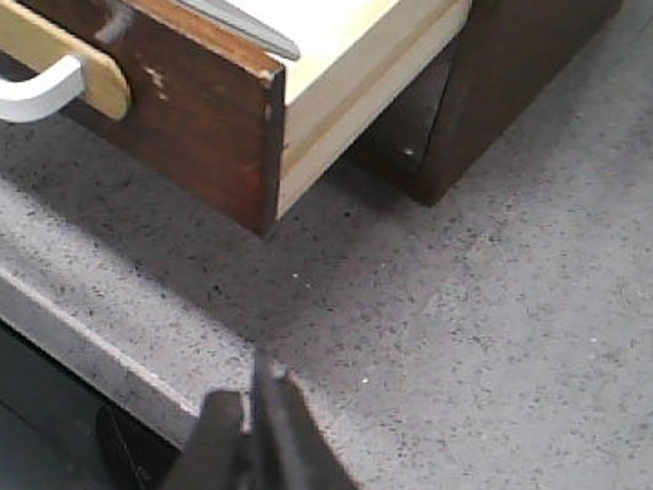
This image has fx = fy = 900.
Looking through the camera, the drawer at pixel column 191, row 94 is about 285 mm away.
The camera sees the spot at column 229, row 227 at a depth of 459 mm.
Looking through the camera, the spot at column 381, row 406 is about 406 mm away.
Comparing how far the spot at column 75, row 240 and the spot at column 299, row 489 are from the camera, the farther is the spot at column 75, row 240.
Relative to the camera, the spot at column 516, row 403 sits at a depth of 418 mm.
